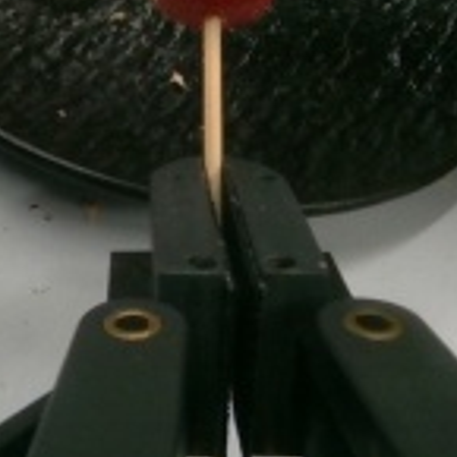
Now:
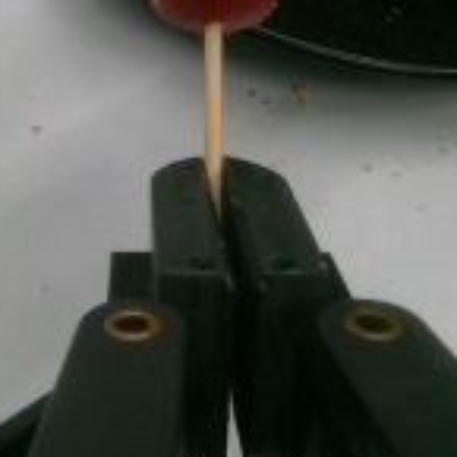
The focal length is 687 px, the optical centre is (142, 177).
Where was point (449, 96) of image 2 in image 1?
hidden
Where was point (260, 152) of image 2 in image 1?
[27, 276]
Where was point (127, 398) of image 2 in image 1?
on the gripper
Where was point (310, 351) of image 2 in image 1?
on the gripper
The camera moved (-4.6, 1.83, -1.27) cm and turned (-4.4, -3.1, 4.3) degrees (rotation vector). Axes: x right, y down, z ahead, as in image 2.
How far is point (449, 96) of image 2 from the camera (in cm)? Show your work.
In image 1: hidden, so can't triangulate
Estimated depth ≈ 19.1 cm
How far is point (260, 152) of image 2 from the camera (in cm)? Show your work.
In image 1: (27, 276)
Lens distortion: small
Corrected for the turn = (27, 276) rotated by (4.4, 3.1, -4.3) degrees = (71, 229)
Shift in x = 71 − 260 = -189 px
Pixels from centre = 71 − 142 = -71 px
Depth = (focal length × move right − pixels from centre × move ahead) ÷ shift = (687 × (-4.6) − (-71) × (-1.27)) ÷ (-189) = (-3160.2 − 90.17) ÷ (-189) = -3250.37 ÷ (-189) = 17.2 cm
